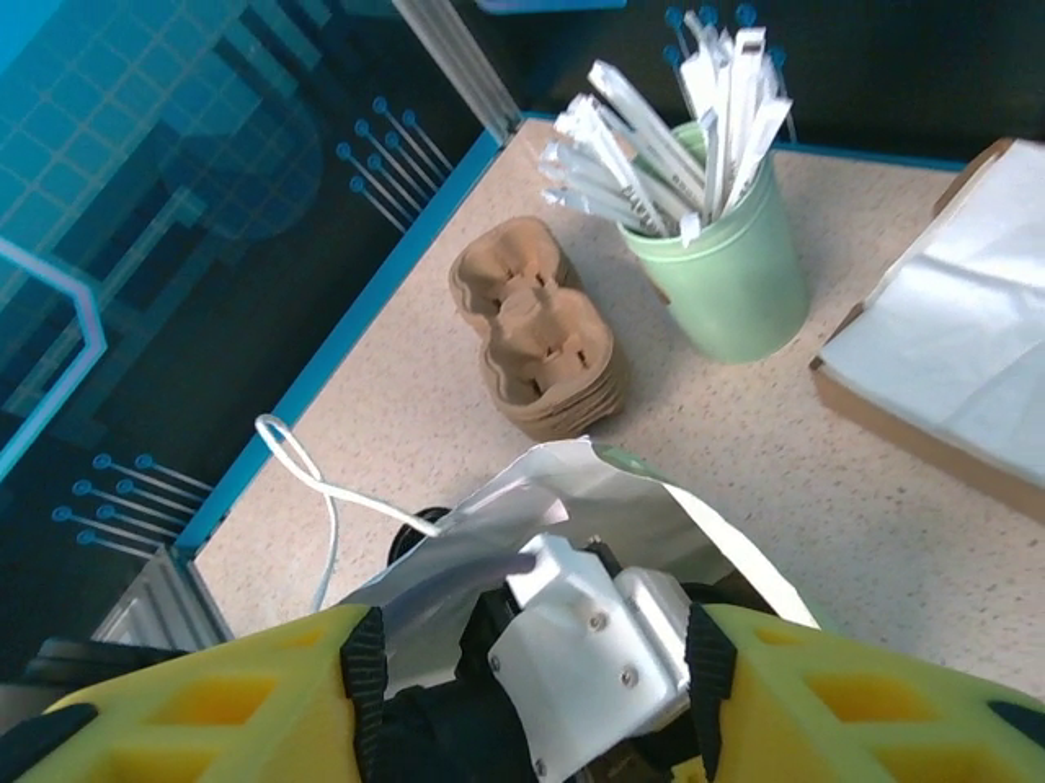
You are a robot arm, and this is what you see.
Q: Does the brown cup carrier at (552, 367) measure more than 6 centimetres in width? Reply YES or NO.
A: YES.
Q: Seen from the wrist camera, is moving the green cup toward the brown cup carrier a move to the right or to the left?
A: Left.
